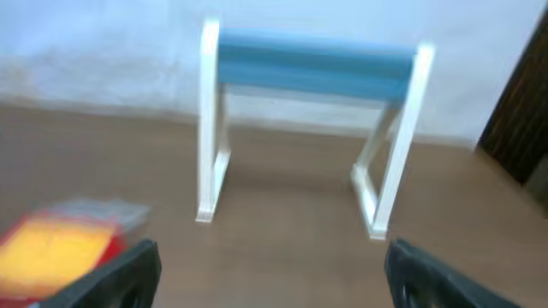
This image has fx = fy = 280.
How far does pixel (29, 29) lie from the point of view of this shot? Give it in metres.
0.617 metres
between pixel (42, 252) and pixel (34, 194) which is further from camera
Pixel (34, 194)
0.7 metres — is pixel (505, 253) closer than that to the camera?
Yep
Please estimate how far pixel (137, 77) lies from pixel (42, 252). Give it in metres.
0.462 metres
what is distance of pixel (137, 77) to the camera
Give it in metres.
0.671 metres
